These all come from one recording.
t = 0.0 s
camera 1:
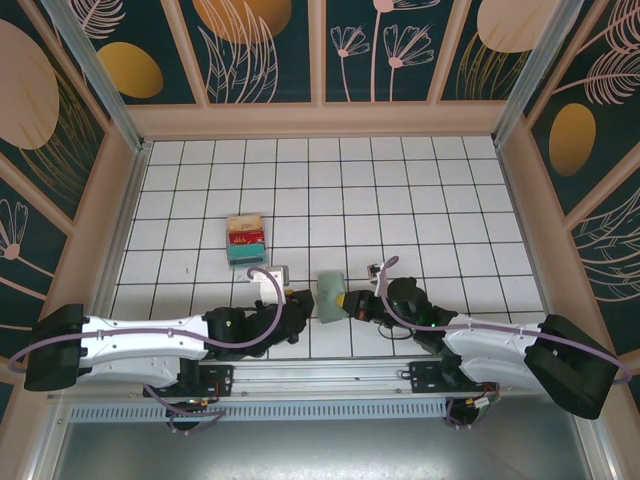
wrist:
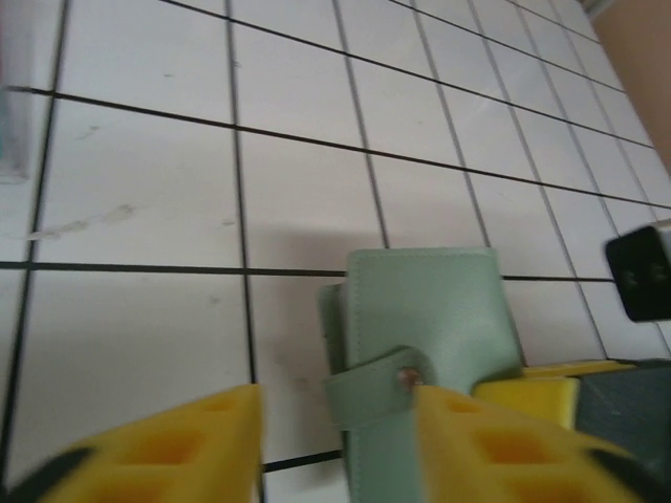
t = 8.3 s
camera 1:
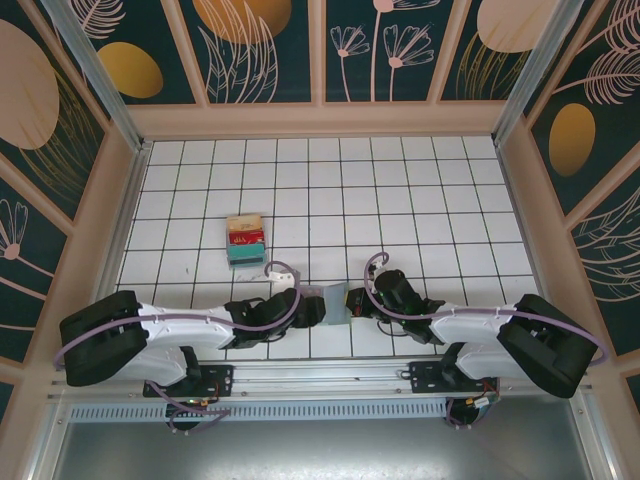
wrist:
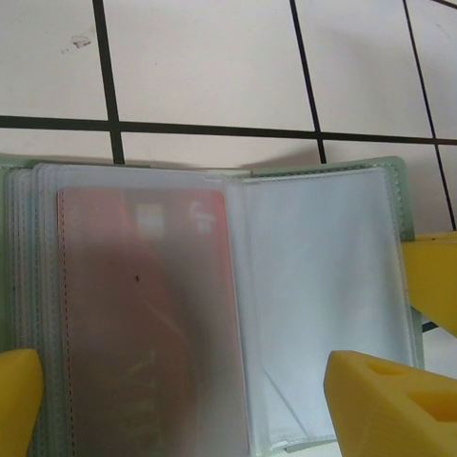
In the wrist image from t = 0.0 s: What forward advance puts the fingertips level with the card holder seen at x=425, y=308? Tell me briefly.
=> 7.0 cm from the fingertips.
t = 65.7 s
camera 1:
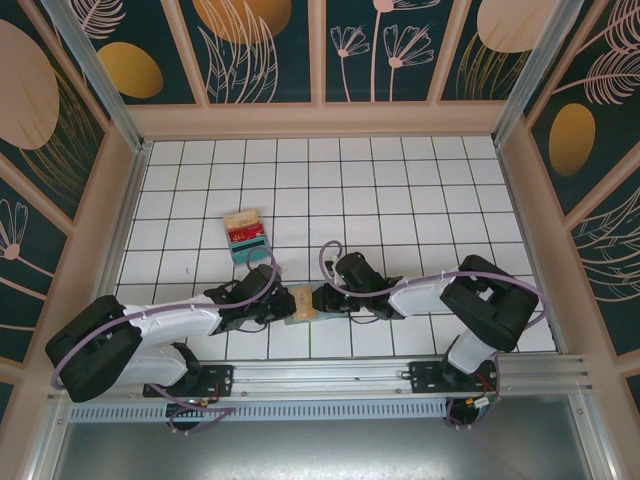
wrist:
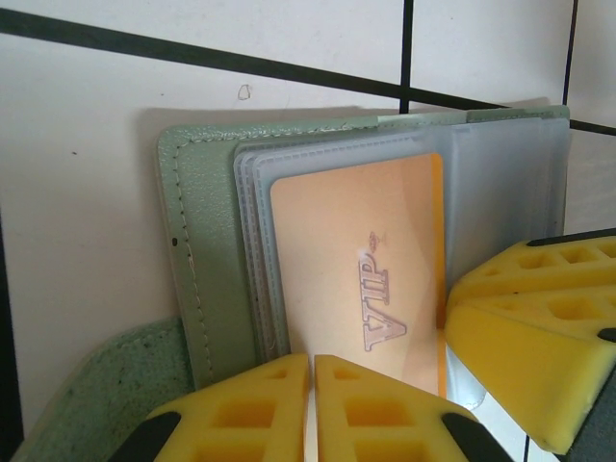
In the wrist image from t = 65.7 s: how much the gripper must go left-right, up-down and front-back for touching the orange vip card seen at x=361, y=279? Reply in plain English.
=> 1.3 cm to the right, 1.7 cm up and 1.6 cm forward, relative to the hand.
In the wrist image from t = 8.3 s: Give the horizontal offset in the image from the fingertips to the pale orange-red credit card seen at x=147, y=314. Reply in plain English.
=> For the pale orange-red credit card seen at x=147, y=314: 1.0 cm to the left.
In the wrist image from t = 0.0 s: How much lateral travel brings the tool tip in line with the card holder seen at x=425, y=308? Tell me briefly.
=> Close to 3.5 cm to the right.
